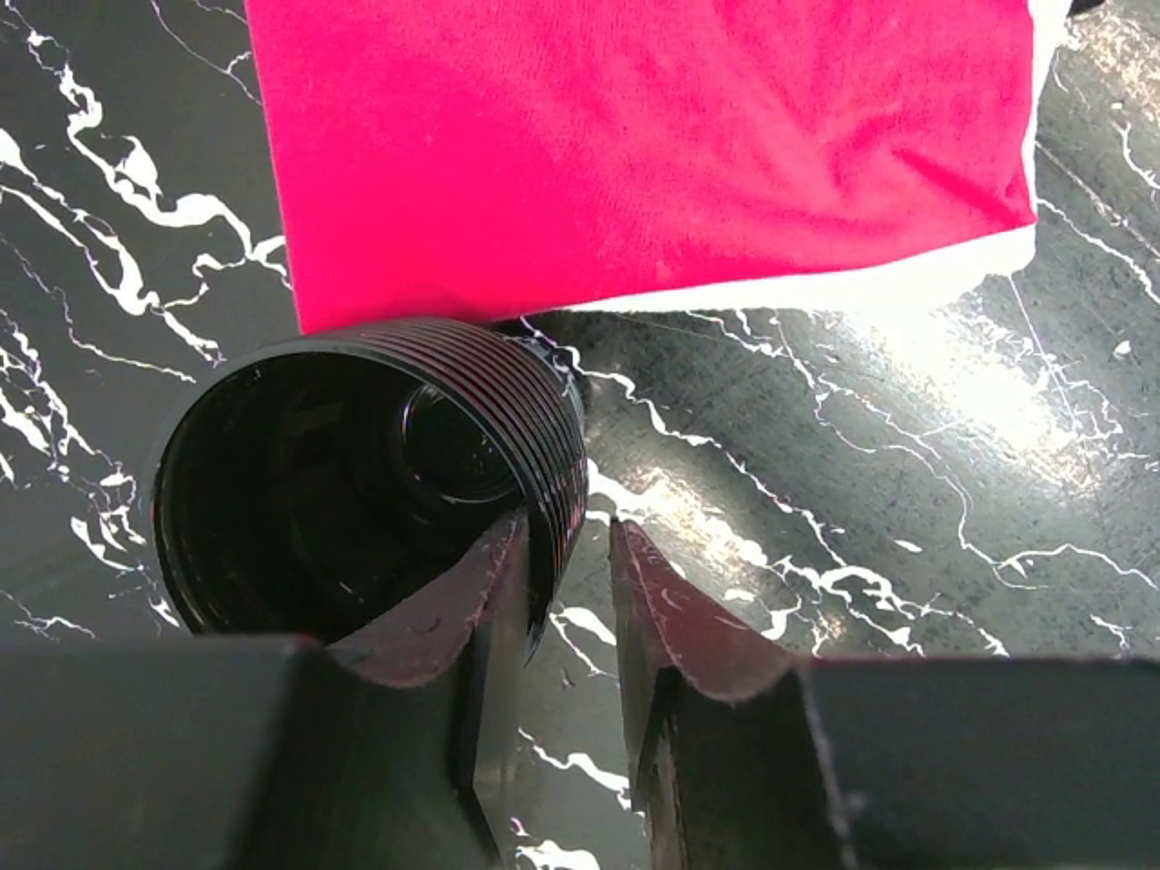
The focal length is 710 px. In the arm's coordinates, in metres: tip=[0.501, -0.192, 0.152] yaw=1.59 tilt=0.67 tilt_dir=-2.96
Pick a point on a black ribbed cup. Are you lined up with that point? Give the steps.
Black ribbed cup: pixel (332, 472)
Going straight down, the gripper lands at: (620, 422)
Offset right in the picture ≈ -0.079 m
Offset up in the picture ≈ -0.003 m
Picture right, in the arm's axes = (cos(yaw), sin(yaw)) = (cos(1.59), sin(1.59)) = (-0.019, 1.000)
Picture up, in the arm's axes = (-sin(yaw), cos(yaw)) = (-1.000, -0.019)
Move = offset right × picture right + offset up × picture up = -0.079 × (-0.019, 1.000) + (-0.003) × (-1.000, -0.019) = (0.005, -0.079) m
Goal = tip + move = (0.501, -0.192) + (0.005, -0.079) = (0.506, -0.271) m
Length of the move = √(0.005² + (-0.079)²) = 0.079 m
Lined up (within 0.02 m)? 0.079 ≥ 0.02, so no
